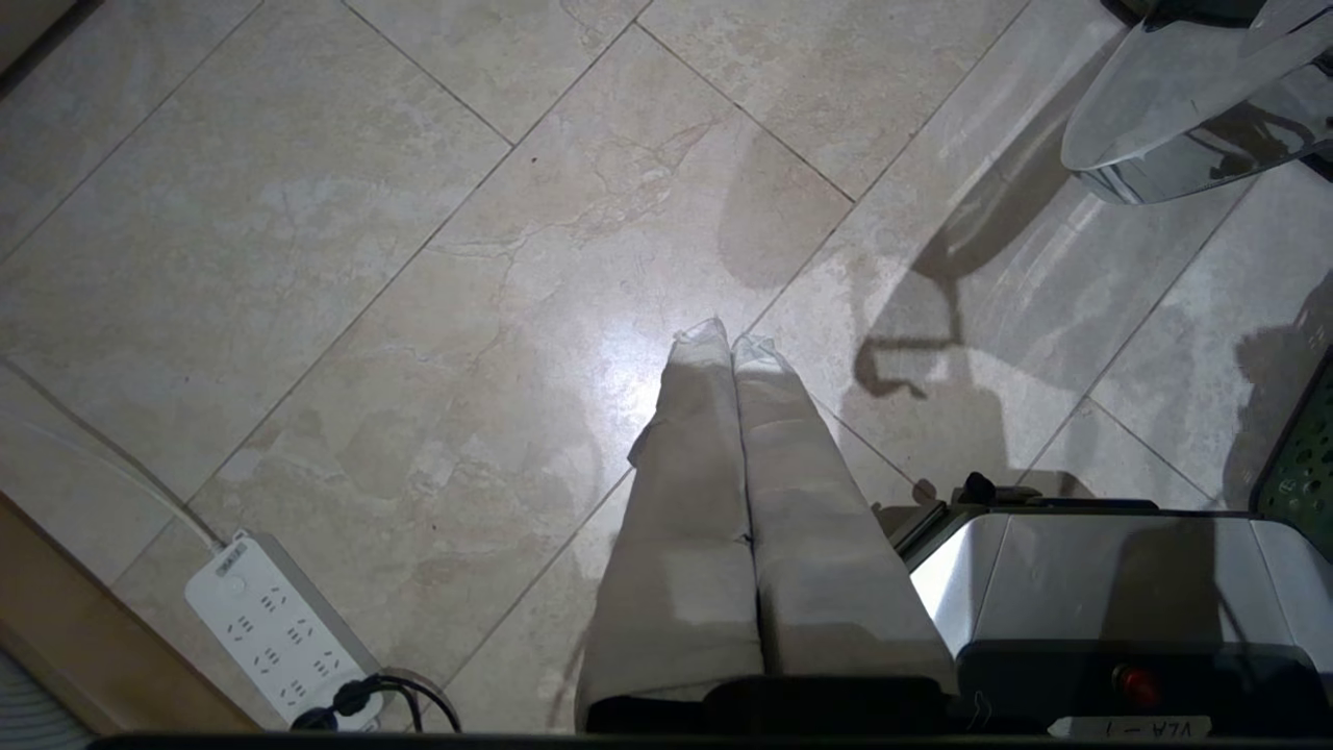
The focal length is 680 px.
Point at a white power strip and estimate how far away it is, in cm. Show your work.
Location: (276, 630)
Edges: (218, 554), (333, 695)
Span in pixels = √((333 − 218)² + (695 − 554)²) = 182 px
Real span ≈ 19.1 cm
Distance = focal length × real span / span in pixels = 680 × 19.1 / 182 = 71.4 cm
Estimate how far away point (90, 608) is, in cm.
69.8
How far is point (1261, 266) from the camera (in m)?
0.771
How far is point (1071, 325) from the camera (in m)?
0.760
